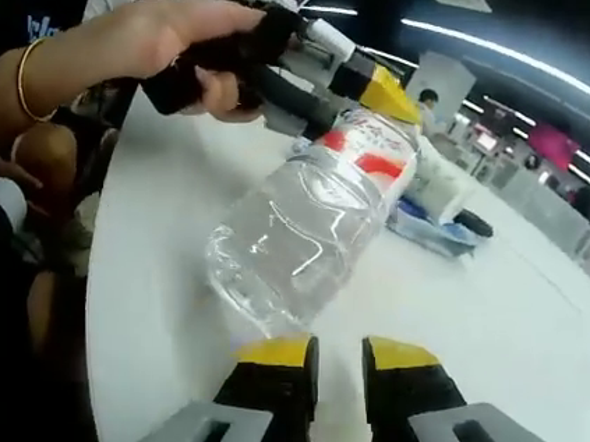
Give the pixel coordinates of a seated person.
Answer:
[29, 145]

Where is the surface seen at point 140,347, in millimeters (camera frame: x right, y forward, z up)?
(-64, 100, -51)

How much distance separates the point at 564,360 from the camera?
7.42 inches

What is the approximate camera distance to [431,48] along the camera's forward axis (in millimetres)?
3834

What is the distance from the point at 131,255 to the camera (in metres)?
0.135

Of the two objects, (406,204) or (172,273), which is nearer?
(172,273)

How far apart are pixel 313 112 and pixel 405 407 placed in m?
0.192

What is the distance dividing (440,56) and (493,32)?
42.51 inches

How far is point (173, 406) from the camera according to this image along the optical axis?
86mm

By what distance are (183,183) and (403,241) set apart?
20.5cm

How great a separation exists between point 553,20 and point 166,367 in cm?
402.3

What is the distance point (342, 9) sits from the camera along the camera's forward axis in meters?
4.005

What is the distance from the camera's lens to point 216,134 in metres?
0.310

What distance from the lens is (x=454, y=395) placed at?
0.064 m

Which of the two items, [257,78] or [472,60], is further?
[472,60]

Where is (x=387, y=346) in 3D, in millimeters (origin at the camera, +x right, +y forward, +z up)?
(32, 96, -46)

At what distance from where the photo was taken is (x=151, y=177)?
19.5 cm

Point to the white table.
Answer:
[490,340]

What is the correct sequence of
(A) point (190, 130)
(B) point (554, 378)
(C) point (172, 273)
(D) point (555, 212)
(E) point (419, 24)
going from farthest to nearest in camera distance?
(E) point (419, 24)
(D) point (555, 212)
(A) point (190, 130)
(B) point (554, 378)
(C) point (172, 273)
